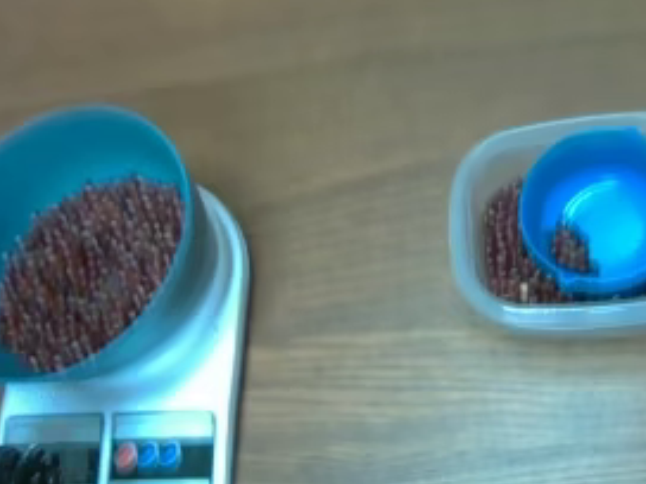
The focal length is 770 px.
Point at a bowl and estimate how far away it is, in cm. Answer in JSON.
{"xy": [79, 148], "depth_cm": 48.6}
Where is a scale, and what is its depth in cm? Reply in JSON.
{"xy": [134, 425], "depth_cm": 46.3}
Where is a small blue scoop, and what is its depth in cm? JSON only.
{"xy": [602, 188], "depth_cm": 45.6}
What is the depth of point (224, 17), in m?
0.615
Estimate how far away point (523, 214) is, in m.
0.422
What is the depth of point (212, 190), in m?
0.547
